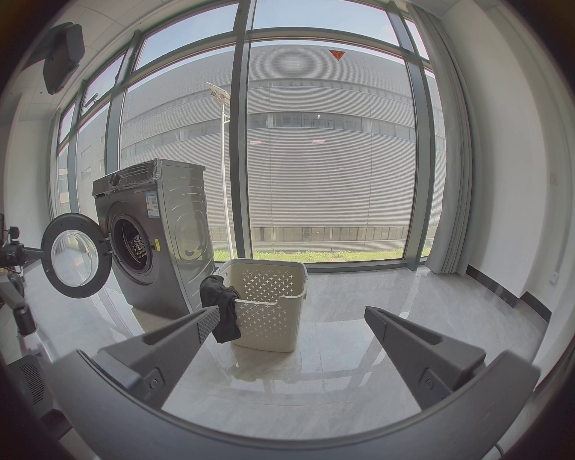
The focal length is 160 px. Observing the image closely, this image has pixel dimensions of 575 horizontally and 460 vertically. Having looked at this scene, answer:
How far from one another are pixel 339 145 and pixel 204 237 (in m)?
1.105

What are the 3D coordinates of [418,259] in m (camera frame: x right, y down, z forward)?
(1.163, 0.266, 1.128)

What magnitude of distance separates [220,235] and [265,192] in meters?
0.515

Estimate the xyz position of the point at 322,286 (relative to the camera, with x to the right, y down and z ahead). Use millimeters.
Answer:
(244, 413, 1070)

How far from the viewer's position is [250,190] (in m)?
1.098

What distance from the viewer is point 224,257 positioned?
127.3cm

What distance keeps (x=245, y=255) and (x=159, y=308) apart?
2.190 ft

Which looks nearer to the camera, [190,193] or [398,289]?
[190,193]

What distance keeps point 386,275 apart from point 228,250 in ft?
4.433

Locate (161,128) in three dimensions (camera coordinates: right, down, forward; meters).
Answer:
(-1.124, -0.895, 0.982)

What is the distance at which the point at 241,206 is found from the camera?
103.7 cm

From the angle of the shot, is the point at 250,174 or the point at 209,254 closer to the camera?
the point at 209,254

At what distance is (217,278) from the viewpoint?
591mm

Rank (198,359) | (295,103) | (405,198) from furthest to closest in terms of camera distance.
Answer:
(405,198) > (295,103) > (198,359)

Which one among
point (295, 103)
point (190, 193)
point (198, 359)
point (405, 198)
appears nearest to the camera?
point (198, 359)

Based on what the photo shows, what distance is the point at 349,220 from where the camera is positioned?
116.9 cm

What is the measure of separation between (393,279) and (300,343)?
91.7cm

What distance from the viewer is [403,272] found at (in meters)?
1.153

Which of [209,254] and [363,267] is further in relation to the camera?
[363,267]

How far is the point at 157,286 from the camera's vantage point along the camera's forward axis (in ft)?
2.045

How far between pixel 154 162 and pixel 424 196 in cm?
172.9

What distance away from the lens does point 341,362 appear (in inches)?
20.42

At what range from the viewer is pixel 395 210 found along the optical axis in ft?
3.762
